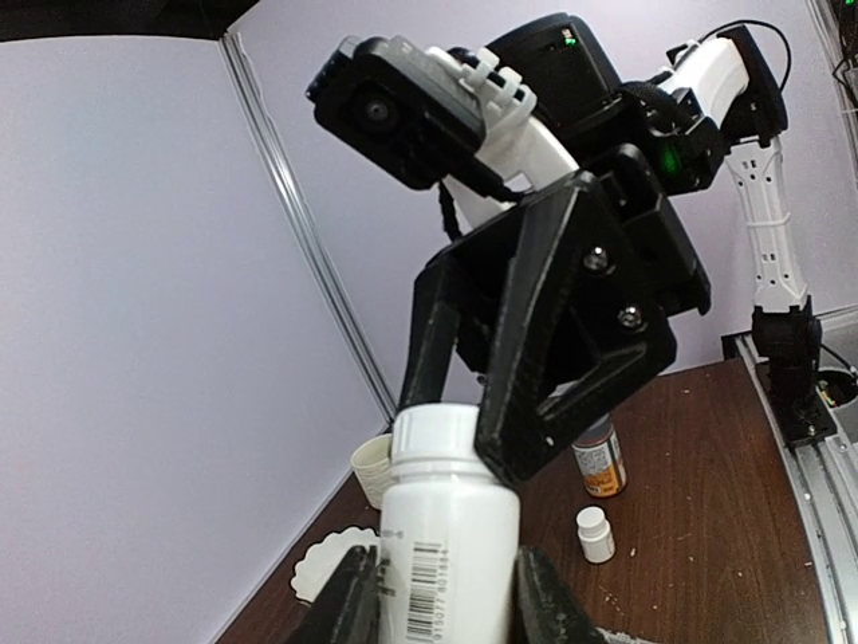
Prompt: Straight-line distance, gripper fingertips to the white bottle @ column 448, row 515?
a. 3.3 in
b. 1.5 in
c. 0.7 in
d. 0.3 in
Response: c. 0.7 in

